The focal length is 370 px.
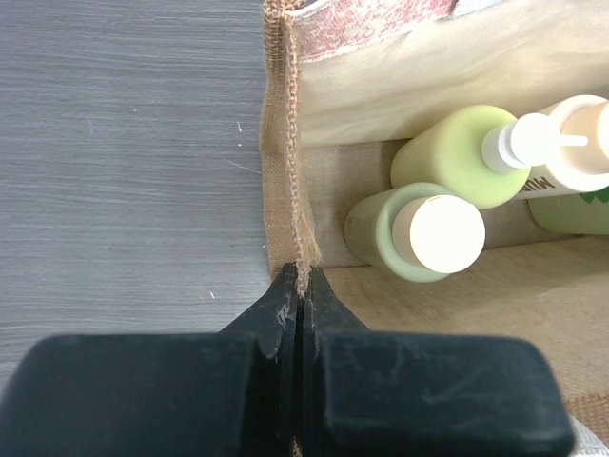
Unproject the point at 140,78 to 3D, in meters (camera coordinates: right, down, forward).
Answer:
(-0.157, -0.145, 0.352)

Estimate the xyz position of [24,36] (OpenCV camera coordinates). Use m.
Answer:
(-0.262, -0.181, 0.344)

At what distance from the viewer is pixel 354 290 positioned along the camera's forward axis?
0.305 metres

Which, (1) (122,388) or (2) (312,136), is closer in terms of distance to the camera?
(1) (122,388)

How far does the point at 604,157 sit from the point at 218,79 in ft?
1.037

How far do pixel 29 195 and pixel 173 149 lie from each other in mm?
141

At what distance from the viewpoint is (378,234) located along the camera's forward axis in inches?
9.52

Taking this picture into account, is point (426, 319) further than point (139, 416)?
Yes

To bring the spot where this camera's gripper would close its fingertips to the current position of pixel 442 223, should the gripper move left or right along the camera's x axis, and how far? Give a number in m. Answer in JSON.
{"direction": "right", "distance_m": 0.082}

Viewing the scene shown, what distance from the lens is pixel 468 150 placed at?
0.813 feet

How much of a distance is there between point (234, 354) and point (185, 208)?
0.342 metres

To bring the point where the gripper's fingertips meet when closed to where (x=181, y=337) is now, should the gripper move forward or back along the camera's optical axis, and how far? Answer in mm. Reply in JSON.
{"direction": "back", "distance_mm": 115}

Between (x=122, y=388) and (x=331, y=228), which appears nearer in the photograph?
(x=122, y=388)

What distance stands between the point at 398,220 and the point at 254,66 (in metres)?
0.228

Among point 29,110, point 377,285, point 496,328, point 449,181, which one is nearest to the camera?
point 496,328

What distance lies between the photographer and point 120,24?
35.0cm

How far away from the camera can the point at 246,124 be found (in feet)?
1.182

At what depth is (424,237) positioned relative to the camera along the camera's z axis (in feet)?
0.703

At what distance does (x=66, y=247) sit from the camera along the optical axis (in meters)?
0.350

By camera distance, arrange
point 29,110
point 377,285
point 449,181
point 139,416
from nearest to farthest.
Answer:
1. point 139,416
2. point 449,181
3. point 377,285
4. point 29,110

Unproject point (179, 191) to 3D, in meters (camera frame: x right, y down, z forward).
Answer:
(-0.120, -0.037, 0.357)

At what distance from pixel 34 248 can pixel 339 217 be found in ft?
0.953

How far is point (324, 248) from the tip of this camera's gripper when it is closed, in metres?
0.215

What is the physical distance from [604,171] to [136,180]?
37.6 centimetres

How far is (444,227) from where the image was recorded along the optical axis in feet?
0.707

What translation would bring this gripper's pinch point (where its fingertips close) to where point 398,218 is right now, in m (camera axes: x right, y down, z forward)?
(0.060, -0.024, 0.081)

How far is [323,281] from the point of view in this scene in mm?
124
